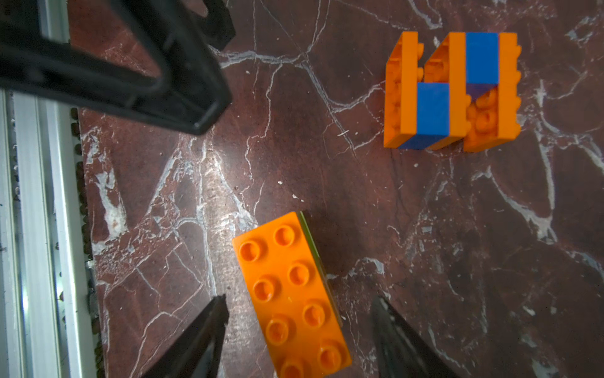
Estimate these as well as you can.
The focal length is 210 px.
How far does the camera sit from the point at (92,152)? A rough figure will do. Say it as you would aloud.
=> Eighteen centimetres
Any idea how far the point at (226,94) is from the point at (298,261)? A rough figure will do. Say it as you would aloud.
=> Seven centimetres
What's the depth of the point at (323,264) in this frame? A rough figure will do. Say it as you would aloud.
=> Sixteen centimetres
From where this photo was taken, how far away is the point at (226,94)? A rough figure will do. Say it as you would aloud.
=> Five centimetres
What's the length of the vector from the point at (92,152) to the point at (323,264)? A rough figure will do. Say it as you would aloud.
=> Twenty-one centimetres
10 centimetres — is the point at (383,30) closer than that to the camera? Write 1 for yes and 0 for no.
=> 0
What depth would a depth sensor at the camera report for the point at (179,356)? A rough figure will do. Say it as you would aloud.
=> Six centimetres
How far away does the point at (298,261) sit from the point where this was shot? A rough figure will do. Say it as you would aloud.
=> Nine centimetres
